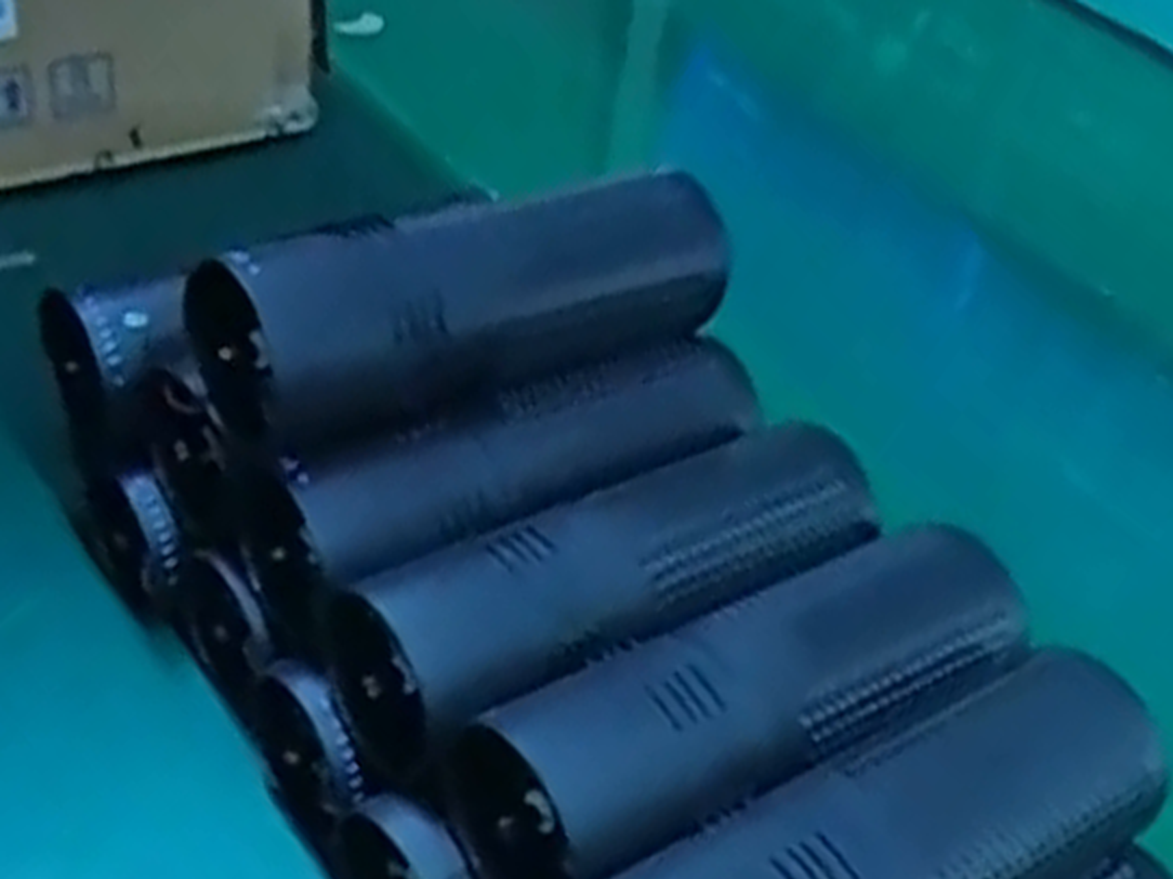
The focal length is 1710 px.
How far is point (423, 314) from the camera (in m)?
0.489
